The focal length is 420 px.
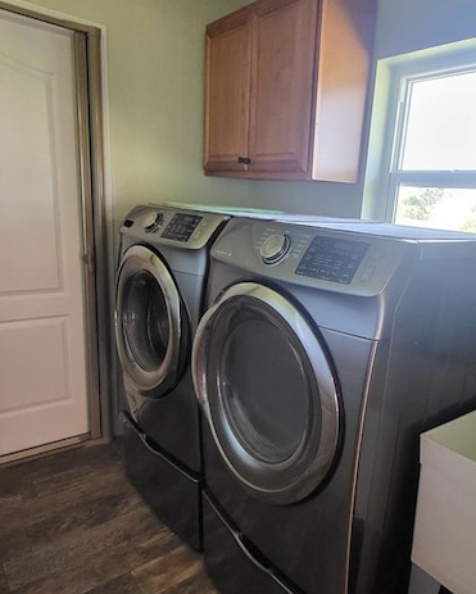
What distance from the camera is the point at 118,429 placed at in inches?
99.5

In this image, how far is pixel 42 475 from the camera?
2242mm

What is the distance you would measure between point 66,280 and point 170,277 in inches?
39.9

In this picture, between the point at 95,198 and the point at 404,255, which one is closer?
the point at 404,255

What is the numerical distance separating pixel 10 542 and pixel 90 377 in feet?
2.75

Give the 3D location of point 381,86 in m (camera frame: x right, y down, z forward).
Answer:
(0.63, -0.90, 1.77)

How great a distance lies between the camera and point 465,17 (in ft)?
4.67

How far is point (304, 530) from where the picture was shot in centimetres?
109

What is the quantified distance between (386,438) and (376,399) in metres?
0.13

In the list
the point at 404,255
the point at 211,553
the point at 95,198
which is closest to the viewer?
the point at 404,255

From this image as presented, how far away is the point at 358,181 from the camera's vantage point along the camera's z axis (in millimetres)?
1862

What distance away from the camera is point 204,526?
5.23 ft

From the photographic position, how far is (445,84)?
5.34 feet

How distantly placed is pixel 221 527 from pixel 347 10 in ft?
6.48

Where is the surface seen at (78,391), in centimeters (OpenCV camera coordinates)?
(-84, 52, 245)

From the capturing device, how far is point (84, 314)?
2.40 meters

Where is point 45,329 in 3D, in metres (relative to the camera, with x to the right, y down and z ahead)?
(-0.95, 0.17, 2.32)

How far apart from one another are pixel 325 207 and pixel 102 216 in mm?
1130

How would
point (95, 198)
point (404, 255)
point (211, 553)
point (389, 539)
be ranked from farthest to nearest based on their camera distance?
1. point (95, 198)
2. point (211, 553)
3. point (389, 539)
4. point (404, 255)

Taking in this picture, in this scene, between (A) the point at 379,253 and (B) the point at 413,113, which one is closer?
(A) the point at 379,253

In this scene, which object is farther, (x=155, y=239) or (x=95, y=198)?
(x=95, y=198)

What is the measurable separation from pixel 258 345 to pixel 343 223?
46 centimetres

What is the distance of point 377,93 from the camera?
1.76m
